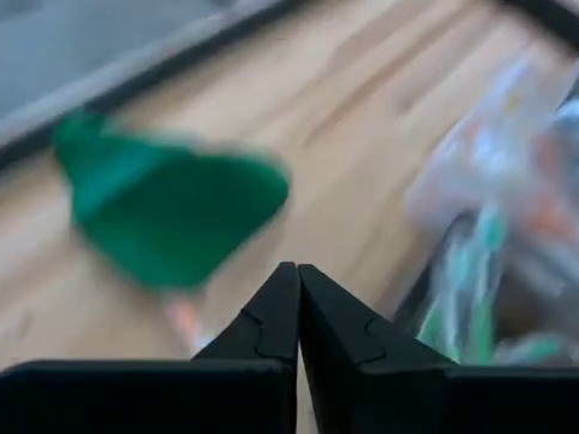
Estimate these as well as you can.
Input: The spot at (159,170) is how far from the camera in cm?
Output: Roughly 27.7 cm.
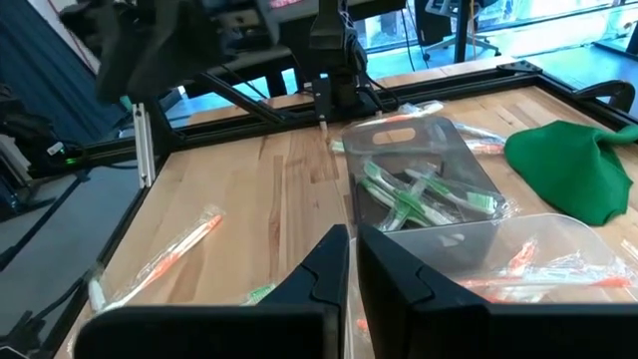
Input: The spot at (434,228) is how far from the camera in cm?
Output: Roughly 26.8 cm.
